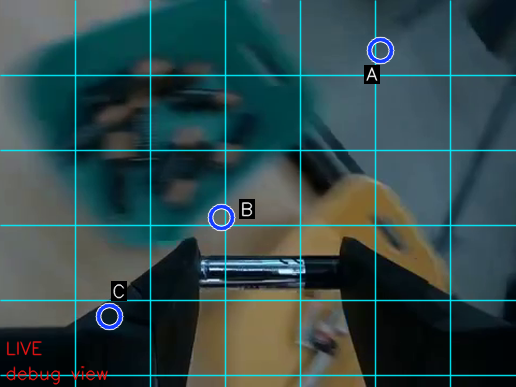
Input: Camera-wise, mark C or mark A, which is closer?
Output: Mark C.
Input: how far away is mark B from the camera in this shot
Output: 23.1 cm.
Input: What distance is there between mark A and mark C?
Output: 223.8 cm.
